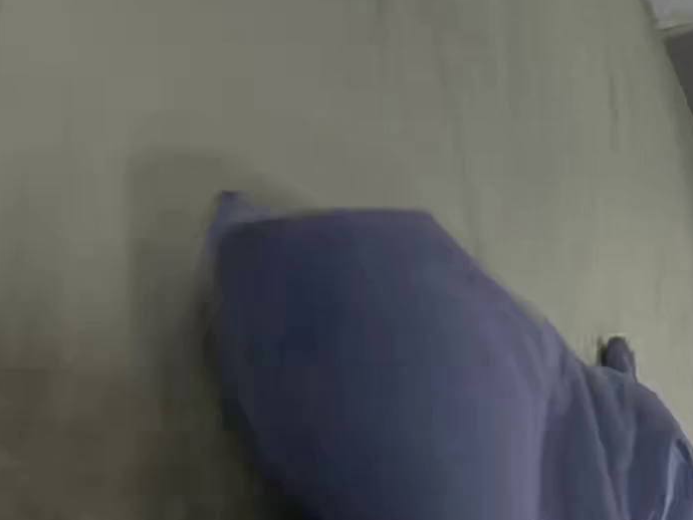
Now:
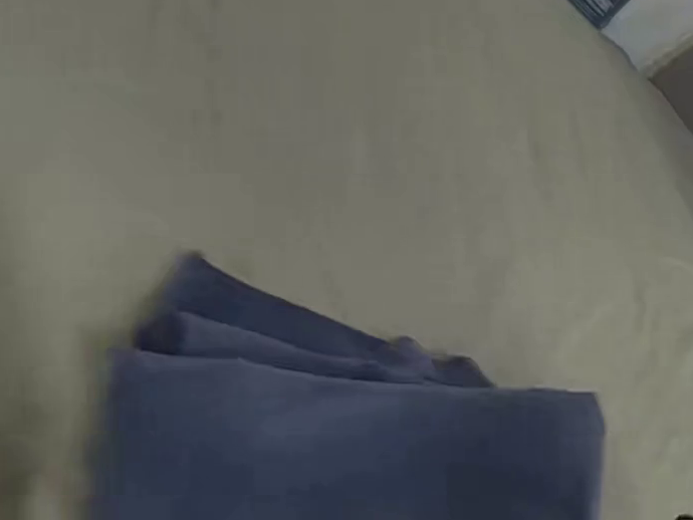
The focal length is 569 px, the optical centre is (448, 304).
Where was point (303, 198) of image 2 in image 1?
[457, 82]
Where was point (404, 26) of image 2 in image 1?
out of view
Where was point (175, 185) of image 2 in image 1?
[315, 0]
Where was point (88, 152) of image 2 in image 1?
out of view
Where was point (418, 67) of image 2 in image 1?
out of view
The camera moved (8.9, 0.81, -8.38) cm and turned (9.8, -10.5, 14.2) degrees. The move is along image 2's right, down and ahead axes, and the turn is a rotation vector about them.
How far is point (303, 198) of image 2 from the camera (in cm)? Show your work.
Match in image 1: (457, 82)
Lens distortion: too large to triangulate
Estimated depth ~ 26.0 cm
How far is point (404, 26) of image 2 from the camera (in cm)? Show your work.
Match in image 1: out of view, so can't triangulate
Estimated depth ~ 42.0 cm
